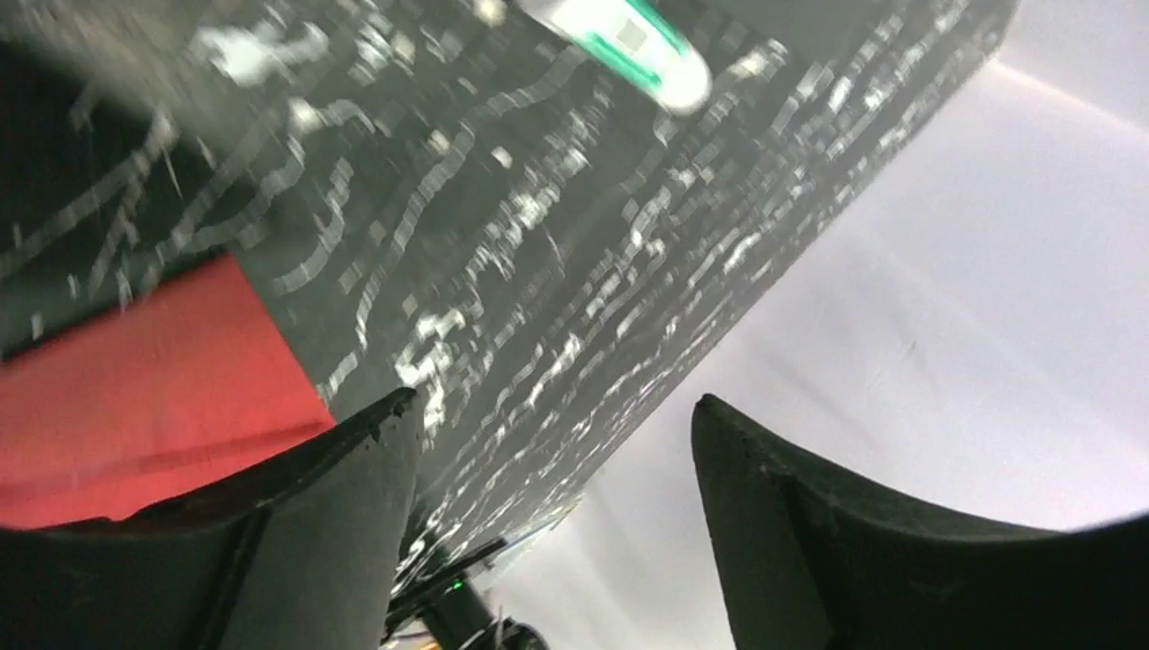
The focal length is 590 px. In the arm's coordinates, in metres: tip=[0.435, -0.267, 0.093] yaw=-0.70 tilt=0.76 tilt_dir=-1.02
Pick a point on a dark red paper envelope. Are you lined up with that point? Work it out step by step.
Dark red paper envelope: at (165, 396)
Where the gripper would land if lowered straight down: (398, 234)
Offset right in the picture ≈ -0.075 m
Offset up in the picture ≈ -0.003 m
Picture right, in the arm's axes = (cos(yaw), sin(yaw)) = (cos(-0.70), sin(-0.70)) = (0.765, -0.644)
Picture up, in the arm's axes = (-sin(yaw), cos(yaw)) = (0.644, 0.765)
Move = offset right × picture right + offset up × picture up = -0.075 × (0.765, -0.644) + (-0.003) × (0.644, 0.765) = (-0.059, 0.046) m
New position = tip + move = (0.435, -0.267) + (-0.059, 0.046) = (0.376, -0.221) m
Distance to move = √((-0.059)² + 0.046²) = 0.075 m
Lined up (within 0.02 m)? 0.075 ≥ 0.02, so no
